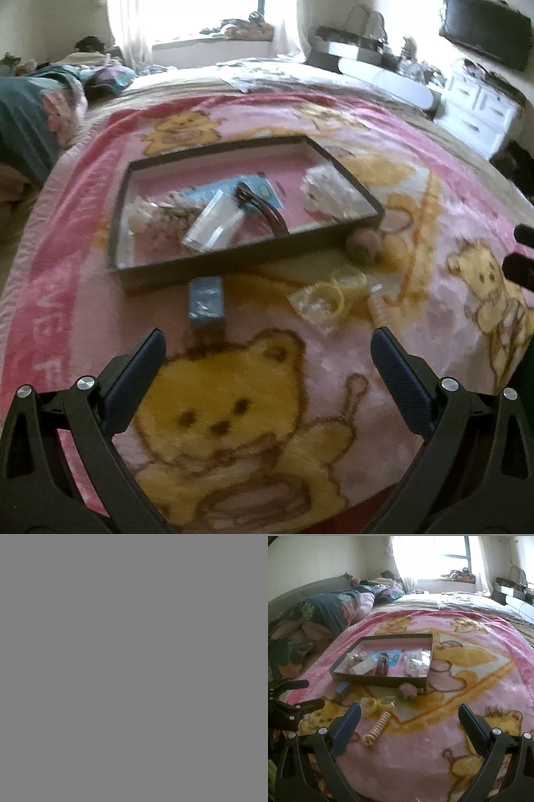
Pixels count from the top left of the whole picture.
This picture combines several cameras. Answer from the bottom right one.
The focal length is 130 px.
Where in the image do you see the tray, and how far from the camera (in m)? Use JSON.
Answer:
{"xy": [378, 681], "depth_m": 0.304}

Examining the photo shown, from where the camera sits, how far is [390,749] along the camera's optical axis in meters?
0.19

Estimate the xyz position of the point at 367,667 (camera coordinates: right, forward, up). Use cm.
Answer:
(-9.8, 35.6, 0.4)

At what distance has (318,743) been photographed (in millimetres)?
57

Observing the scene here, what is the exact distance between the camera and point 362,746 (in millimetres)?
196

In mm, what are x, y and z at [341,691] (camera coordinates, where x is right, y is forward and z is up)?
(-151, 290, -56)

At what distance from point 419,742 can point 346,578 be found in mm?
2429

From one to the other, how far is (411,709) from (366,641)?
36.8 centimetres

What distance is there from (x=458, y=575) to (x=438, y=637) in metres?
2.65

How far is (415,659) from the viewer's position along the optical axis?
12.18 inches

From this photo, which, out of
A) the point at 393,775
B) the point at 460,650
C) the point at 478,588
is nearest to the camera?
the point at 393,775

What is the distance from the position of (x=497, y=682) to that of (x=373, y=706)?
31.1 cm

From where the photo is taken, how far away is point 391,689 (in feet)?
0.99

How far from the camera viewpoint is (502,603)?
1555mm

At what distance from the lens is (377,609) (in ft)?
3.51

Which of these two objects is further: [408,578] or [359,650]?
[408,578]

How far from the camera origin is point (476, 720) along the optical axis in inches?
3.18

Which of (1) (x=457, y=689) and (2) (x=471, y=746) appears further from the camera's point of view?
(1) (x=457, y=689)
